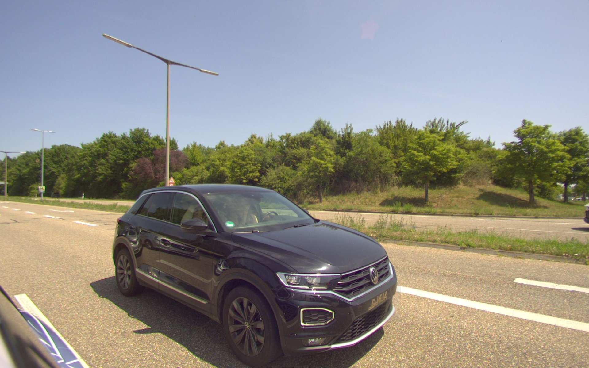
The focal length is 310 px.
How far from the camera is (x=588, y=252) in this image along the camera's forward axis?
5.92 metres

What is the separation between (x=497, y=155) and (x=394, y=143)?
36.1 feet

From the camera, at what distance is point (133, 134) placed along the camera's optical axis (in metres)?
59.0

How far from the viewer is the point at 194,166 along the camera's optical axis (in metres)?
49.6

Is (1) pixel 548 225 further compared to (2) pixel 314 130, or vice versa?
(2) pixel 314 130

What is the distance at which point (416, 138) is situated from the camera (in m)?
26.4

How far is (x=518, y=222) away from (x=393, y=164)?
1719 centimetres

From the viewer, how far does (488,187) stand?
30.8 m

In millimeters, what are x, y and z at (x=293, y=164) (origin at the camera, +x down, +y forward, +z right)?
(-2177, 36472, 430)

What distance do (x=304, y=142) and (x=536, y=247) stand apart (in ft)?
103

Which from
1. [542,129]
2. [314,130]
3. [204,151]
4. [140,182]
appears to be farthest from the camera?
[204,151]

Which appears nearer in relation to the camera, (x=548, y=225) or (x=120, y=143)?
(x=548, y=225)

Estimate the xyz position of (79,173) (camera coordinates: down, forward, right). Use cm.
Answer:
(-215, 6756, -4646)

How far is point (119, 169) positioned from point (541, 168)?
197 ft

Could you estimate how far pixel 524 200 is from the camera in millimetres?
27341

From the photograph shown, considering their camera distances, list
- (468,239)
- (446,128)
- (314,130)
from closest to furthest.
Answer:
(468,239) < (446,128) < (314,130)

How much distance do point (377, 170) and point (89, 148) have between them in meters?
65.9

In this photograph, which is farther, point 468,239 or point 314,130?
point 314,130

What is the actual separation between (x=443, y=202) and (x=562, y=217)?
1031 cm

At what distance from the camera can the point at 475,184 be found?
3019 centimetres

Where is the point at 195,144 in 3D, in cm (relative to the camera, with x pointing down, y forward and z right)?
(-612, 4988, -1538)

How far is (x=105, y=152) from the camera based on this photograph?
2419 inches

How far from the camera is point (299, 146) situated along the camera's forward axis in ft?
120
